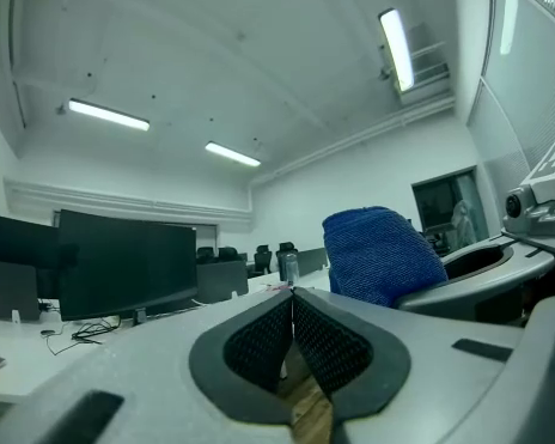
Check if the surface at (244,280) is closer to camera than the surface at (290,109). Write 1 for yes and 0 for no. 1
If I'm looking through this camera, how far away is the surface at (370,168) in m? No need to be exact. 3.0 m
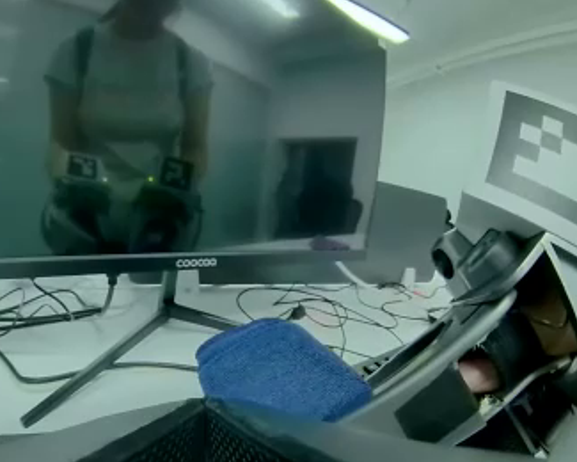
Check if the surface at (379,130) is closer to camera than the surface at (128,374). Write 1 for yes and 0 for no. 0
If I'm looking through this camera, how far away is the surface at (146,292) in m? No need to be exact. 0.4 m
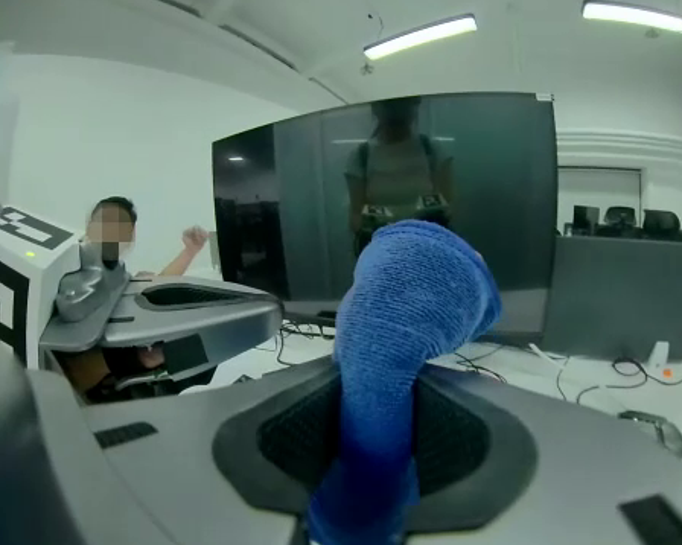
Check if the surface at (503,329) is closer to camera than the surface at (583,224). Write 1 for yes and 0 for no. 1
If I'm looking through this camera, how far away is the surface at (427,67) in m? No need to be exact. 2.4 m
